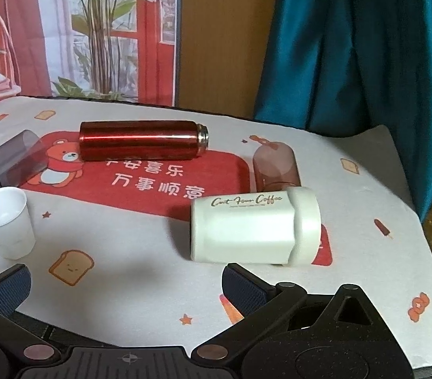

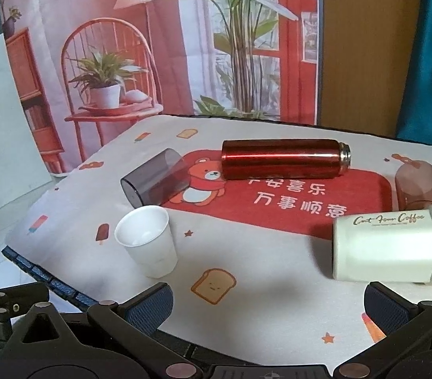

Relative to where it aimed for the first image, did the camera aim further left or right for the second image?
left
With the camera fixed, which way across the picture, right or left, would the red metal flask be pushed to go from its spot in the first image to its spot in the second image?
right
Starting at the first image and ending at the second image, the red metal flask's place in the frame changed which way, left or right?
right
